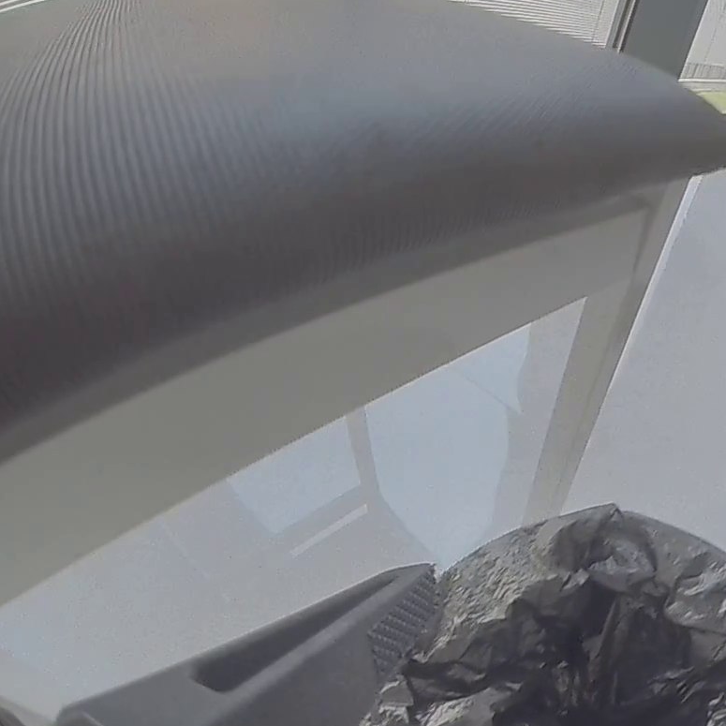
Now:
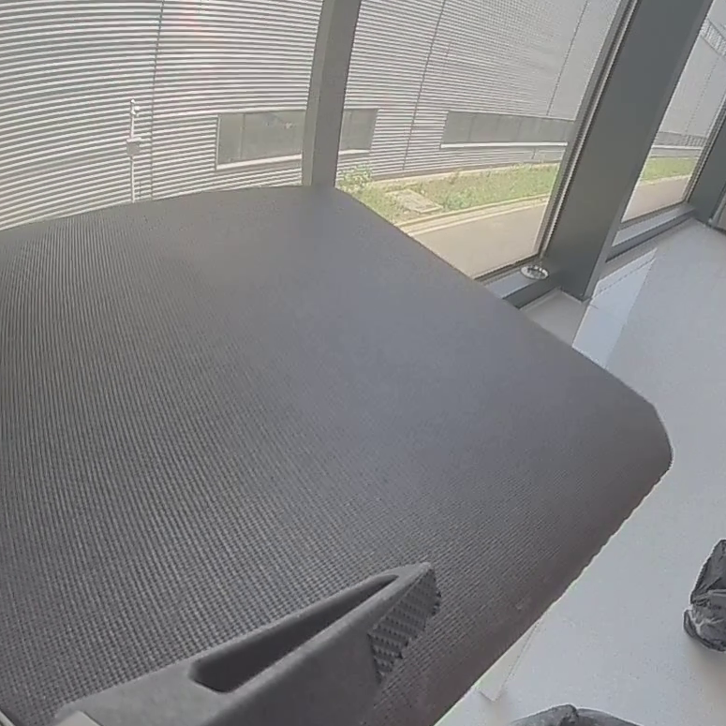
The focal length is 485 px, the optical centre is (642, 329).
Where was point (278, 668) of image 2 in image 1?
on the gripper
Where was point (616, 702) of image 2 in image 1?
hidden
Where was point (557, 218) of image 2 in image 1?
hidden
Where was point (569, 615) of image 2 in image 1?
[617, 476]
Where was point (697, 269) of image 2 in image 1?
out of view
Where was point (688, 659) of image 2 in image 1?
out of view
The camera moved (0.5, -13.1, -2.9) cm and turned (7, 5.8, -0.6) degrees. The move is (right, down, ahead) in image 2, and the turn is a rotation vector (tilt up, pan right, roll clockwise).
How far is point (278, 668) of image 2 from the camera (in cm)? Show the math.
Same point in image 1: it moves with the camera, so can't triangulate
Depth ~ 4.6 cm
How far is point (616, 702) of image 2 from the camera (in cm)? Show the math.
Same point in image 1: hidden, so can't triangulate
Depth ~ 50.9 cm
